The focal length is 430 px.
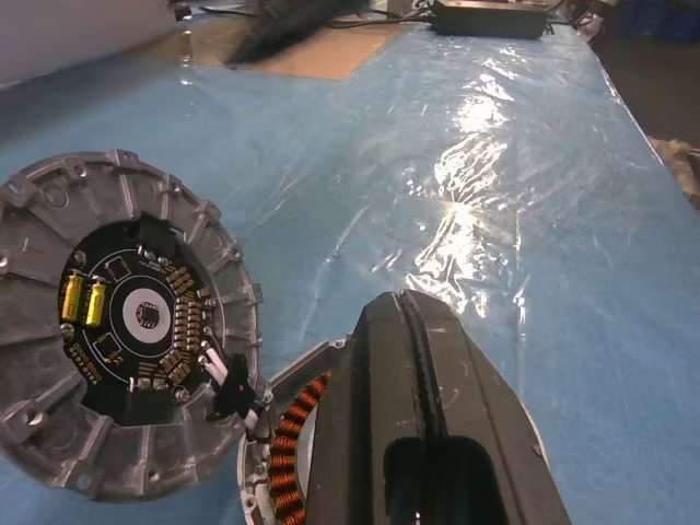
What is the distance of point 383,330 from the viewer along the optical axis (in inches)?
3.15

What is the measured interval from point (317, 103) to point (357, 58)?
0.199m

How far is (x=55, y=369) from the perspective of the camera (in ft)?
0.297

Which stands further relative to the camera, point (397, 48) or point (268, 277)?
point (397, 48)

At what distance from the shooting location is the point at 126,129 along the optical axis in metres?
0.410

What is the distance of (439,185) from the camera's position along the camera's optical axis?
0.329m

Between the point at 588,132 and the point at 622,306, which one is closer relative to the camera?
the point at 622,306

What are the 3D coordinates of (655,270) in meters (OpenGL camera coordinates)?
(0.177, -0.004, -0.248)

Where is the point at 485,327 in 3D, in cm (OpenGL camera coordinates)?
(6.5, -3.1, -21.2)

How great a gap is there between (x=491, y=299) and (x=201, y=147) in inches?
11.20

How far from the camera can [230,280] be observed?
5.92 inches

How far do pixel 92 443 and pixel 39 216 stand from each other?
0.171ft

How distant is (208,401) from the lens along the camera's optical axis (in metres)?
0.127

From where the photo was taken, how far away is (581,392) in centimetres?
18.2

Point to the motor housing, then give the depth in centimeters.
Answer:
(288, 438), 14.1 centimeters

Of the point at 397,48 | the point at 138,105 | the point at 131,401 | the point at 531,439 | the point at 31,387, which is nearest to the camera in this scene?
the point at 531,439

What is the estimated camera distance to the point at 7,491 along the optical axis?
0.151 meters

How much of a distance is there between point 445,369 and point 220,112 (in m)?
0.444
